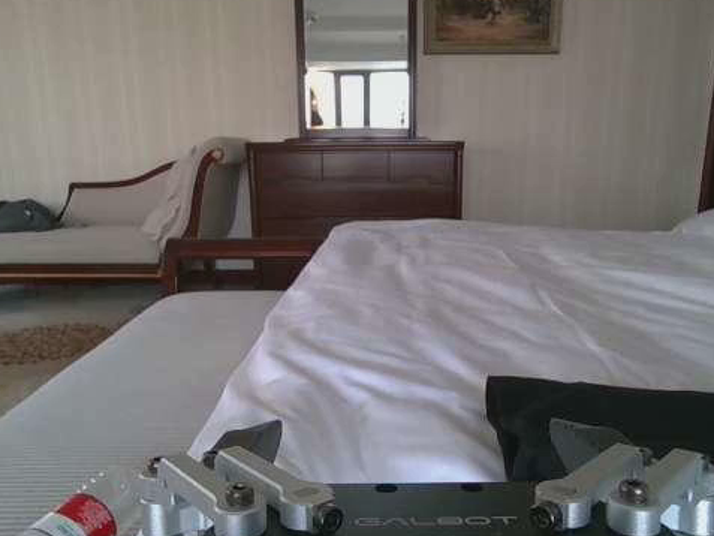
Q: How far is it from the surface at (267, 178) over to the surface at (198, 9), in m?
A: About 1.138 m, straight-line.
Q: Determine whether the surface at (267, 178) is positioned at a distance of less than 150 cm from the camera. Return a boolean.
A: False
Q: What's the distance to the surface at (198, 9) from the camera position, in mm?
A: Looks like 3530 mm.
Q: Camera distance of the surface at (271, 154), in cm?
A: Around 322.5 cm.
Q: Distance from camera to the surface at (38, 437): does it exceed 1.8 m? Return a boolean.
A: False
